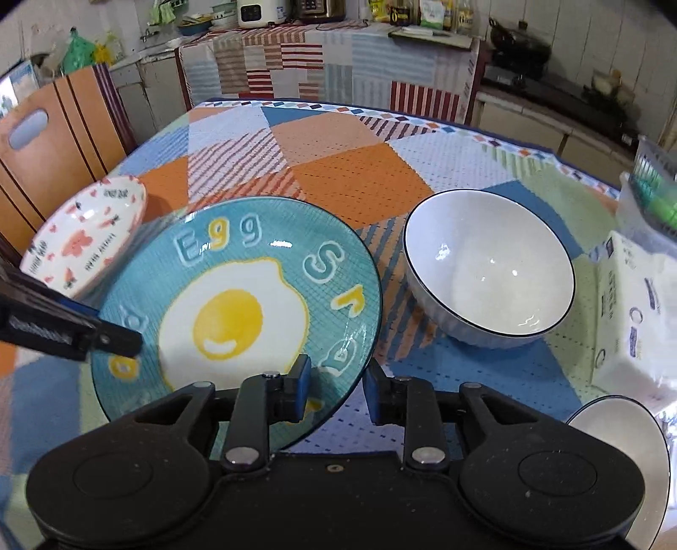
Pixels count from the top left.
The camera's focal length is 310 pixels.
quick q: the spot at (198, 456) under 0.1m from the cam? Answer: Yes.
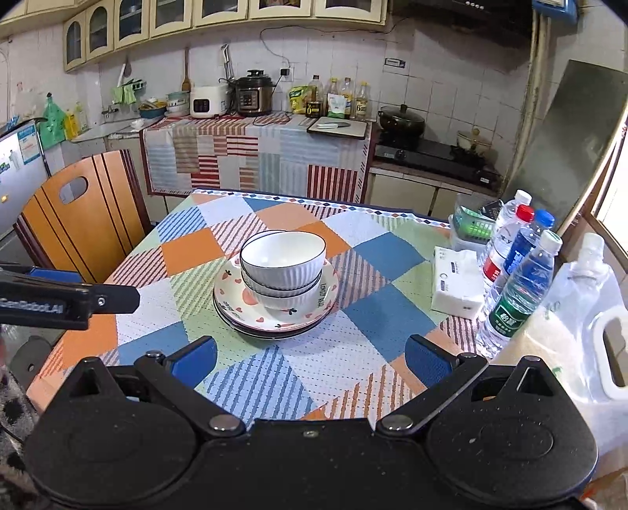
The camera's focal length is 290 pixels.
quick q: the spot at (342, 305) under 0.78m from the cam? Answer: Yes.
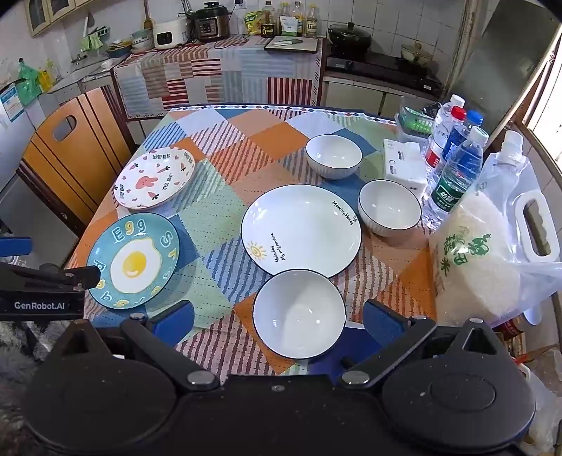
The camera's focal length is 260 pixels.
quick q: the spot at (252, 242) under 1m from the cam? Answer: Yes.
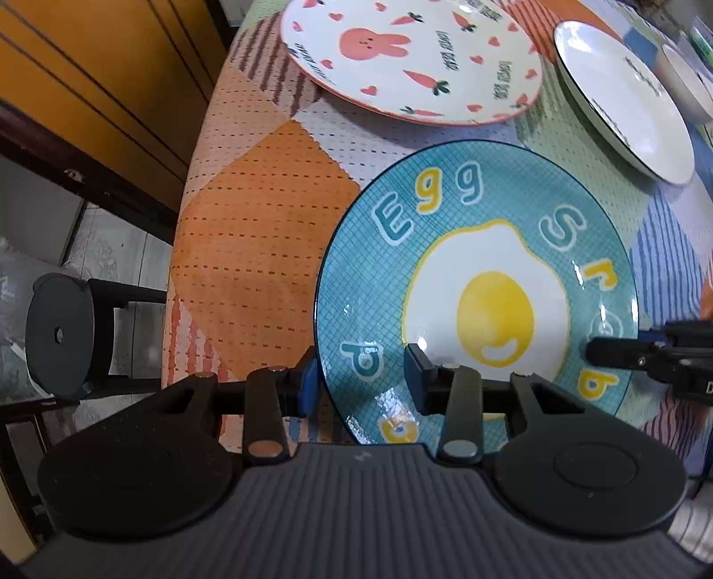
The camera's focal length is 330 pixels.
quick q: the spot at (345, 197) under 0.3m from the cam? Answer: Yes.
